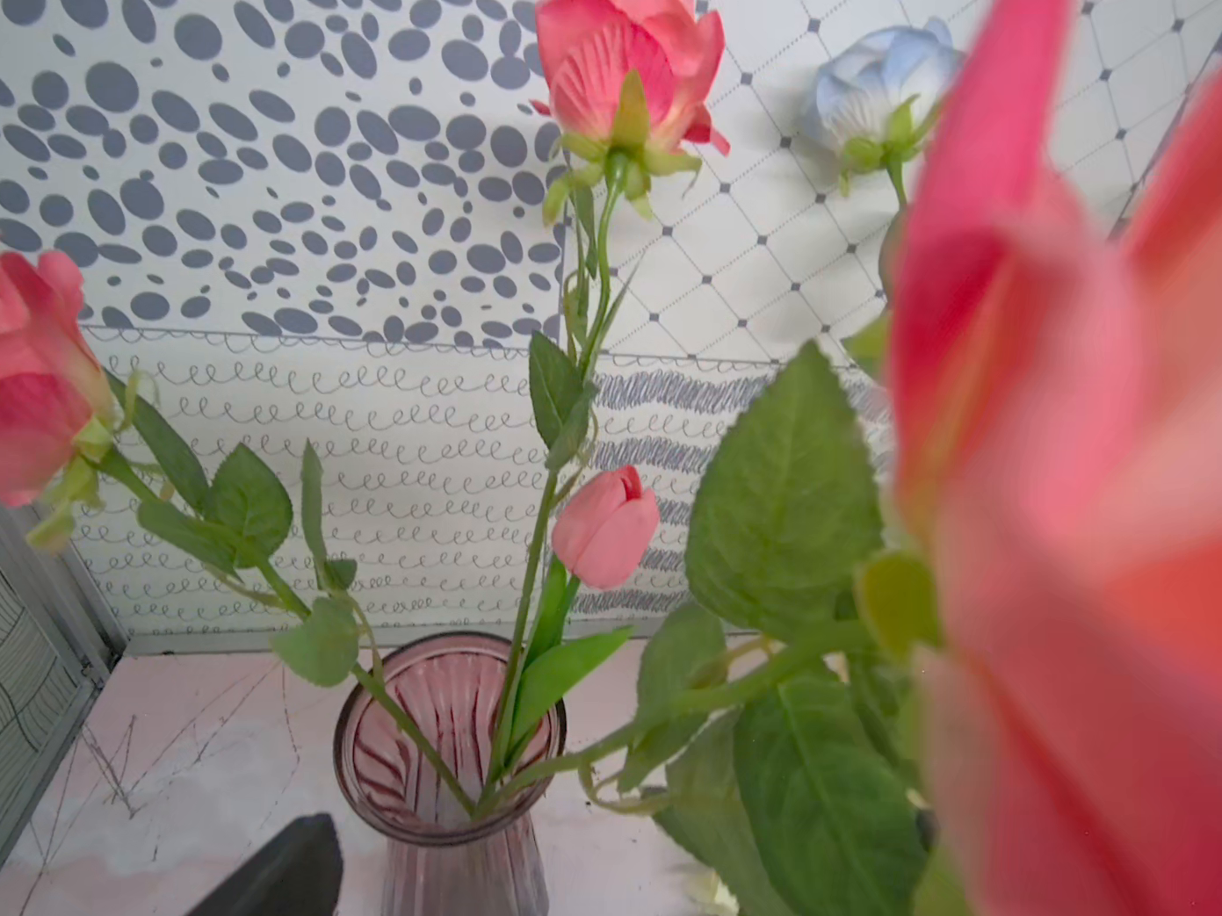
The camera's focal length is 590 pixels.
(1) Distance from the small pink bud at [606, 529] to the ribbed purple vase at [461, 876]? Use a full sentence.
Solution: The Euclidean distance from the ribbed purple vase to the small pink bud measures 6.8 inches.
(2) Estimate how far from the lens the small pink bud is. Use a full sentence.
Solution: From the lens, the small pink bud is about 8.9 inches away.
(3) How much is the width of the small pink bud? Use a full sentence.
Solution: To fit around the small pink bud, the fingers should spread 1.4 inches.
